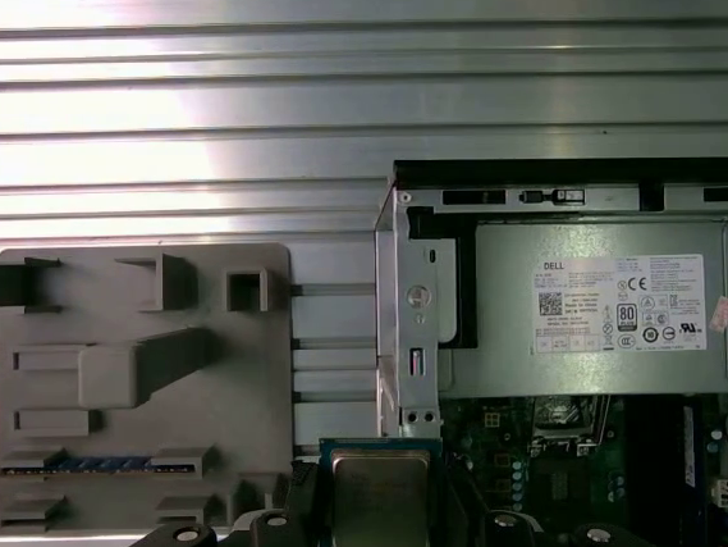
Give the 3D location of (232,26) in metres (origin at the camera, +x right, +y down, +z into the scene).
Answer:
(-0.102, -0.190, 0.390)

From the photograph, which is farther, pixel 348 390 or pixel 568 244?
pixel 348 390

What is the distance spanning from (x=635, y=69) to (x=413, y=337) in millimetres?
319

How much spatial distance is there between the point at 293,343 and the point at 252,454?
0.283 ft

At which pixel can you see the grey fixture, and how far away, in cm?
[136, 381], 23.2 cm

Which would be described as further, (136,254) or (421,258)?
(136,254)

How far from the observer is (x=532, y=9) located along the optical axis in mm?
394

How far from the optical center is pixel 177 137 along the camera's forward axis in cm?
38.4

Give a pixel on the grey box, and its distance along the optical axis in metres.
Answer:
(582, 309), 0.225 metres

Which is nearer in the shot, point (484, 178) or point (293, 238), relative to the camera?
point (484, 178)

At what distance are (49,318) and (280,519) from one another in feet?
1.109

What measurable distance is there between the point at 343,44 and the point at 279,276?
18.4 centimetres

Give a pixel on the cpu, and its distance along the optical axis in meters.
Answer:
[380,498], 0.146 meters

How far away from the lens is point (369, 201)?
1.264 feet

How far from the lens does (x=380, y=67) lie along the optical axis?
390 mm

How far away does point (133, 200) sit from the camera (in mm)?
381

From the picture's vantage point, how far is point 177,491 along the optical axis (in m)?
0.363

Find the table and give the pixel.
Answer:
(328,99)

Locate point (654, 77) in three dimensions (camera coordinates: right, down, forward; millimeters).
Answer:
(222, -150, 394)

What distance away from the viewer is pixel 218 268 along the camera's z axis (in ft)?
1.229

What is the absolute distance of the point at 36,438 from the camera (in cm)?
36.3

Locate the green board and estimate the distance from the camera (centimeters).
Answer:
(544, 463), 36.0 centimeters
